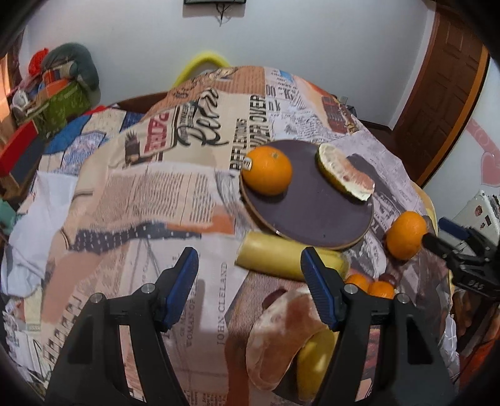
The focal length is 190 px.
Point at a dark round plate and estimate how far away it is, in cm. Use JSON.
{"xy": [311, 213], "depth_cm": 23.4}
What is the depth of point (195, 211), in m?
0.215
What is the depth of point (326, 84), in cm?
136.9
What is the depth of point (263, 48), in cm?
106.4
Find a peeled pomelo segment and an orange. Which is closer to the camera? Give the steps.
Peeled pomelo segment: at (336, 166), depth ~ 26.4 cm
Orange: at (266, 168), depth ~ 21.0 cm
Compare the depths: 21.0 < 26.4
Closer: orange
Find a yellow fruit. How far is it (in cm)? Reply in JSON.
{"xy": [315, 355], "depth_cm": 10.7}
